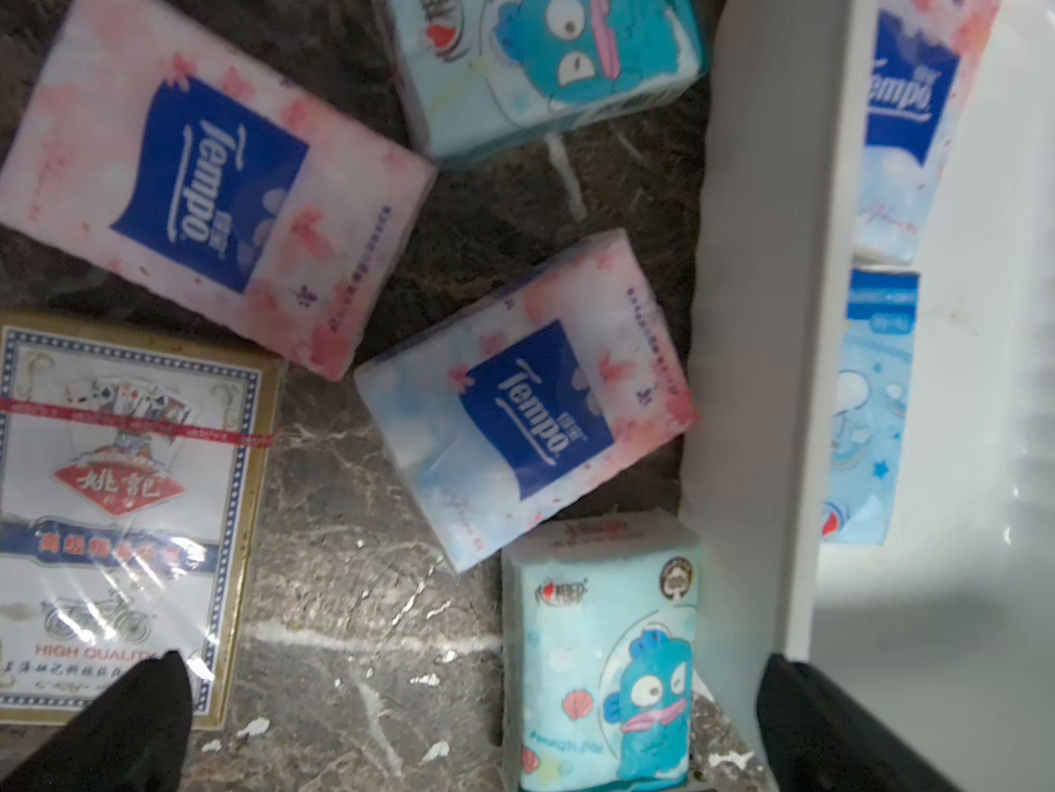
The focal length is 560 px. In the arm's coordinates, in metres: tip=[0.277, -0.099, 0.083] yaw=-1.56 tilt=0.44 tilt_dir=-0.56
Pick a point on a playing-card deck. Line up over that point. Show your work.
Playing-card deck: pixel (106, 517)
Where the gripper would land: (426, 530)
Gap right in the picture: about -0.075 m
Gap up in the picture: about 0.017 m
Picture right, in the arm's axes = (cos(yaw), sin(yaw)) = (cos(-1.56), sin(-1.56)) = (0.011, -1.000)
Picture up, in the arm's axes = (-sin(yaw), cos(yaw)) = (1.000, 0.011)
Move = gap right * picture right + gap up * picture up = -0.075 * (0.011, -1.000) + 0.017 * (1.000, 0.011) = (0.016, 0.075) m
Goal = tip + move = (0.277, -0.099) + (0.016, 0.075) = (0.293, -0.024) m
Distance to move = sqrt(0.016^2 + 0.075^2) = 0.077 m
Lined up before moving (within 0.02 m)? 0.077 >= 0.02, so no
